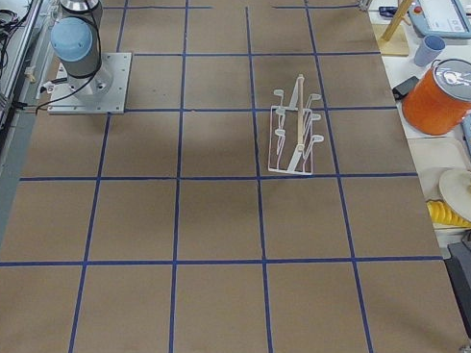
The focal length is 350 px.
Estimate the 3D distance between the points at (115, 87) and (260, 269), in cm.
74.4
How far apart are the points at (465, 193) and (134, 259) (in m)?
0.997
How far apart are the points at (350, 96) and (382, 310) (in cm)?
64.3
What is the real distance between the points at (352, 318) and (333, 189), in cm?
33.5
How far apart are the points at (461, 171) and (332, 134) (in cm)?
42.2
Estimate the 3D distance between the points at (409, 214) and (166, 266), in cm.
69.0
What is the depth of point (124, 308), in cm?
89.1
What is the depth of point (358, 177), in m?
1.057
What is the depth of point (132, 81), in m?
1.239
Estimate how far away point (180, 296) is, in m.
0.904
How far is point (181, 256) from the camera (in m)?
0.954
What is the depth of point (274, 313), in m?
0.885
